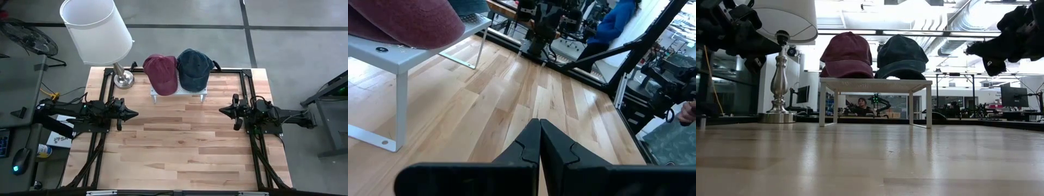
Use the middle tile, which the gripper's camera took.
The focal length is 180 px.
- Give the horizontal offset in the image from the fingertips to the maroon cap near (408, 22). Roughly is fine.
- left by 13 cm
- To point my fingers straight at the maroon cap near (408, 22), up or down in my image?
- up
